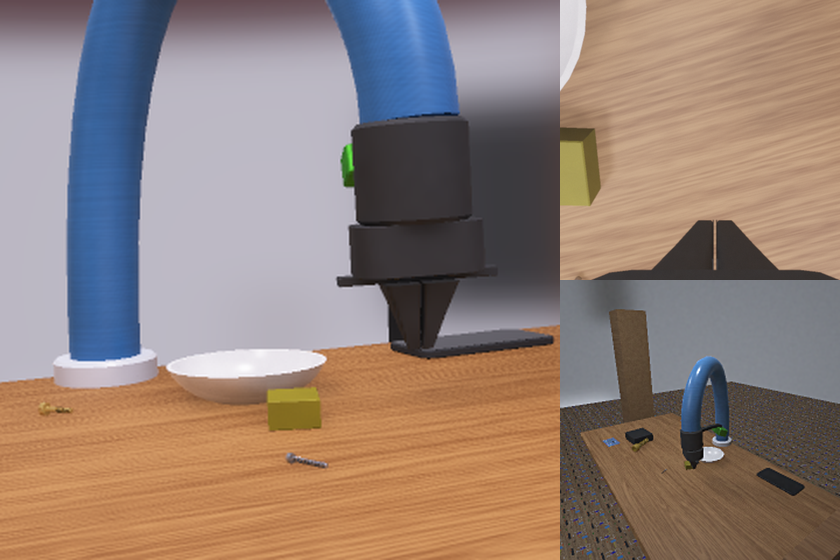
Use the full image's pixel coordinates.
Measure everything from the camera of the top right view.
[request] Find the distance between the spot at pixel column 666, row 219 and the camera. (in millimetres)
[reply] 194 mm.
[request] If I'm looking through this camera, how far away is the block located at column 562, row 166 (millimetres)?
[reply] 158 mm.
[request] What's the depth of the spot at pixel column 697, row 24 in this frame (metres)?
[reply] 0.146 m.
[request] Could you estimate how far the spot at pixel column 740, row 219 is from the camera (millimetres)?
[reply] 193 mm.
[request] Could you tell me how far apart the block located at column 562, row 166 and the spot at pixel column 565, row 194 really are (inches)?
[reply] 0.7 in.
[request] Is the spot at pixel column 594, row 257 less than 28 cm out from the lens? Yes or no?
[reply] Yes.
